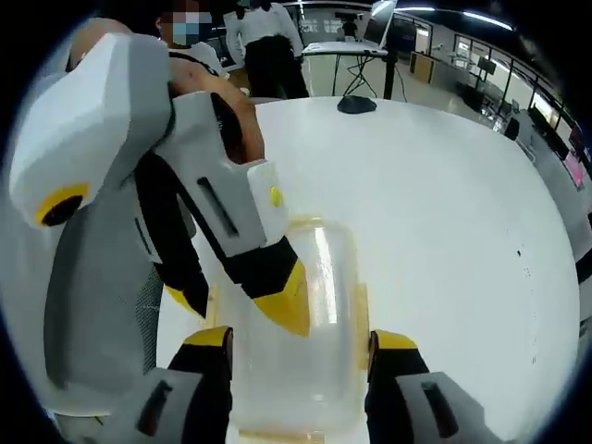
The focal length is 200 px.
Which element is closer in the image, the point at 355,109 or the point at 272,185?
the point at 272,185

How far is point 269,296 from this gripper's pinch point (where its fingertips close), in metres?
0.055

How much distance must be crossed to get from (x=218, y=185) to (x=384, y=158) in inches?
12.48

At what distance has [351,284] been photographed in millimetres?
205

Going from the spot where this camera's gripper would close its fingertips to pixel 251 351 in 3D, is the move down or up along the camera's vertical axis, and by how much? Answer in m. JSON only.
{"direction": "down", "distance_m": 0.069}

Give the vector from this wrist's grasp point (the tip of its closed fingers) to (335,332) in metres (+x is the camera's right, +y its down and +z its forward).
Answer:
(0.029, 0.045, 0.055)

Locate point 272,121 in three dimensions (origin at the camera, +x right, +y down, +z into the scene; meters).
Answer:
(-0.057, -0.270, 0.400)

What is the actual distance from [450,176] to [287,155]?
309 mm

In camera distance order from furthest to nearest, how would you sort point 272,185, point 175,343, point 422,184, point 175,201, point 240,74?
1. point 240,74
2. point 422,184
3. point 175,343
4. point 175,201
5. point 272,185

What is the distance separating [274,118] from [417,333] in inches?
19.54

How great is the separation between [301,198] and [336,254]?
0.097m

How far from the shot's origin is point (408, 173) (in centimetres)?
27.5

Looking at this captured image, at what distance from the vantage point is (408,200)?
0.249 metres

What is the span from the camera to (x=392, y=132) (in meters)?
0.336

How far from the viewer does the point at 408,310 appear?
0.592 feet

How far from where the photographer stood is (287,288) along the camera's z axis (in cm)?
8.6

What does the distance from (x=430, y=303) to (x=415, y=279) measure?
3.6 centimetres

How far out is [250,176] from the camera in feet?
0.207

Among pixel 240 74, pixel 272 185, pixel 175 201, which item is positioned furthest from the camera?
pixel 240 74

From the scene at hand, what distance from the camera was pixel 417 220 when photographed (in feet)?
0.761

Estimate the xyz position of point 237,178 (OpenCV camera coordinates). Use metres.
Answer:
(-0.020, -0.020, 0.062)

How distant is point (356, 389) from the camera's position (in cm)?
14.8

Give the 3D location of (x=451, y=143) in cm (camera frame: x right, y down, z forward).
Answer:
(36.7, -21.9, 31.2)

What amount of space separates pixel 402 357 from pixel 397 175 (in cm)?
28.4

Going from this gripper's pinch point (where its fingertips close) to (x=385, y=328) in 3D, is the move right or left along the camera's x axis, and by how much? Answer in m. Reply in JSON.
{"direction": "right", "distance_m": 0.083}

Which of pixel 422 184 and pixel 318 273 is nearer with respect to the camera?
pixel 318 273

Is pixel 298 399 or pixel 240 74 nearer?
pixel 298 399
